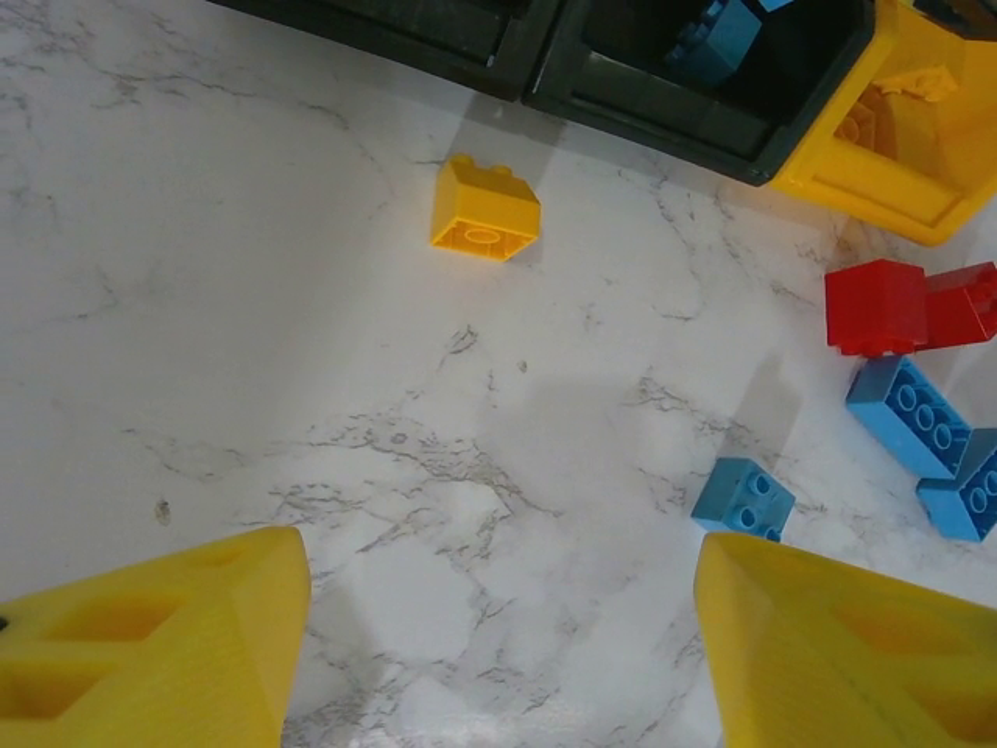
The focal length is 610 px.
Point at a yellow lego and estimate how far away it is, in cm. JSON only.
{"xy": [486, 211], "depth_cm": 21.0}
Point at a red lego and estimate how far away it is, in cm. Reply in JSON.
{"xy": [877, 318], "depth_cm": 28.9}
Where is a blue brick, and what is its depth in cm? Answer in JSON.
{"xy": [891, 396], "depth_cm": 29.8}
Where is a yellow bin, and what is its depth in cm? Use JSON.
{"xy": [898, 155], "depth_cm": 29.3}
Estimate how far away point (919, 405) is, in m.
0.302
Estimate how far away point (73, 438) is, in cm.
18.2
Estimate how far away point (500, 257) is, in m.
0.241
